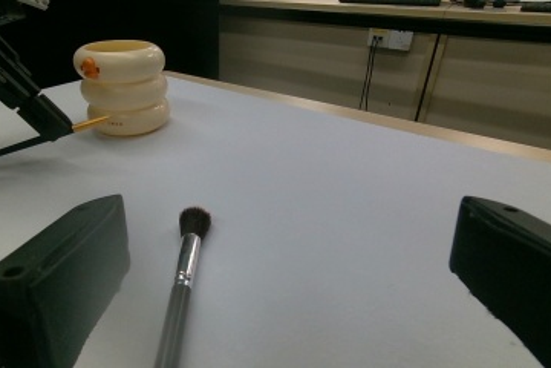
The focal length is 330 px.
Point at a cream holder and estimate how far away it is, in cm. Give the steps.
Pixel: (117, 65)
Opposite edges: (81, 91), (166, 83)
Size in pixels = √((166 - 81)² + (91 - 83)²) = 85 px
Physical size ≈ 9.7 cm
Distance = focal length × physical size / size in pixels = 330 × 9.7 / 85 = 37.7 cm
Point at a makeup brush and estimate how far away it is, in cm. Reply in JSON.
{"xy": [195, 216], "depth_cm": 25.2}
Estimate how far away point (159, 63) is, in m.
0.39
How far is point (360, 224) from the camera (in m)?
0.27
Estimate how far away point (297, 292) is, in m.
0.21
